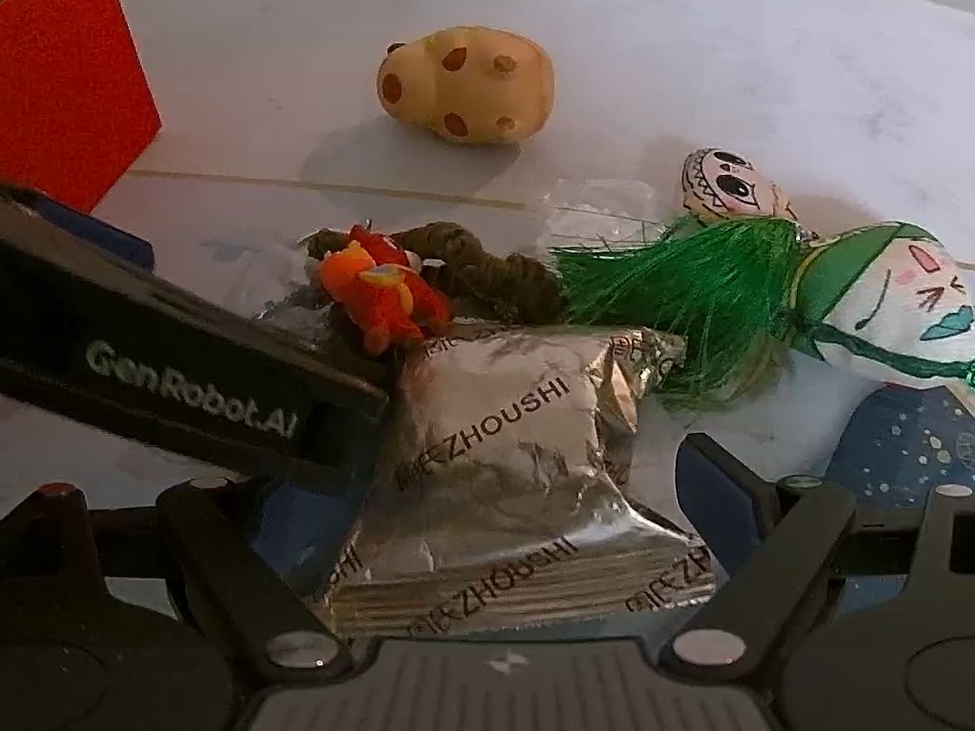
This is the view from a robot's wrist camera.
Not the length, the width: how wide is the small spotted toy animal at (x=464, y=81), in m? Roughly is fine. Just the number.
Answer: 0.05
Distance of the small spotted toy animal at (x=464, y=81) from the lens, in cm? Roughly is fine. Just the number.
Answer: 26
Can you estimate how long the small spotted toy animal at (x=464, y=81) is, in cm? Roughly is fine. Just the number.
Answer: 7
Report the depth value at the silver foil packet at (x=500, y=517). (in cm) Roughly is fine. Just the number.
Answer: 15
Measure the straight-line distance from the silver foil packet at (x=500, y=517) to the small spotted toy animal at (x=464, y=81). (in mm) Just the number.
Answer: 171
